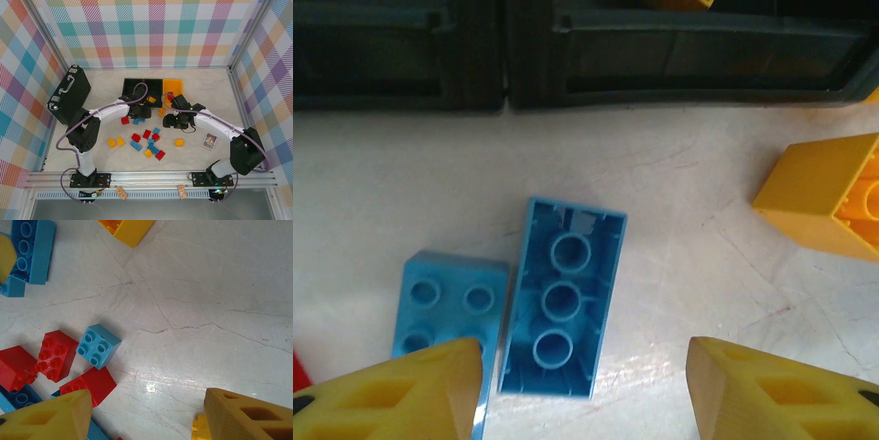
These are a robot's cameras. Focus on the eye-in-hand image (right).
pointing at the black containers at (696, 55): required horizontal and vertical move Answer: 3.1 cm right; 7.0 cm up
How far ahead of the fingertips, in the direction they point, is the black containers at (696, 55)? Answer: 4.1 cm
